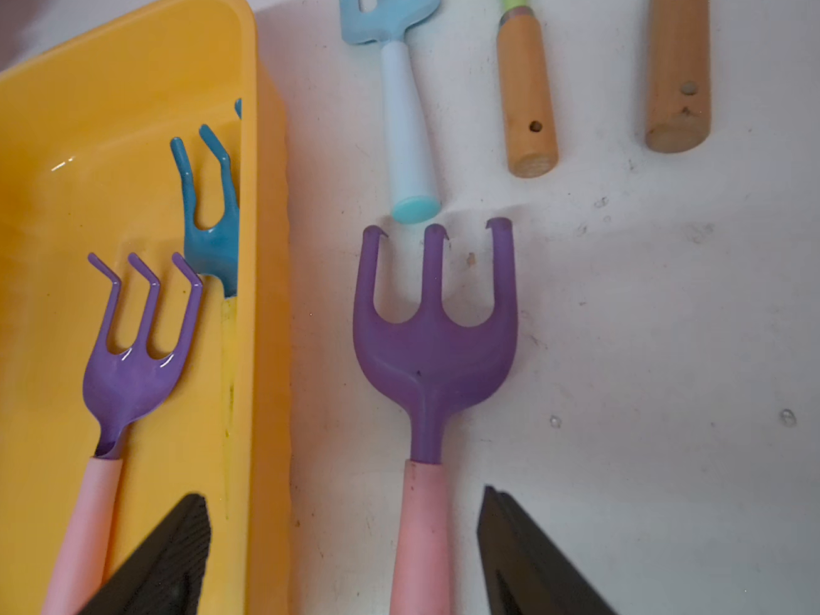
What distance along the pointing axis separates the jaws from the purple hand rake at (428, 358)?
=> Approx. 3.3 in
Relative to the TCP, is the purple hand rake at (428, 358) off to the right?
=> Yep
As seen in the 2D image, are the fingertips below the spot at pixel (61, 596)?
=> Nope
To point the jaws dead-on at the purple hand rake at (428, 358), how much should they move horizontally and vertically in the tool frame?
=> Right by 1.2 in; down by 0.9 in
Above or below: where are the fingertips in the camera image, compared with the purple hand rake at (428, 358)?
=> Below
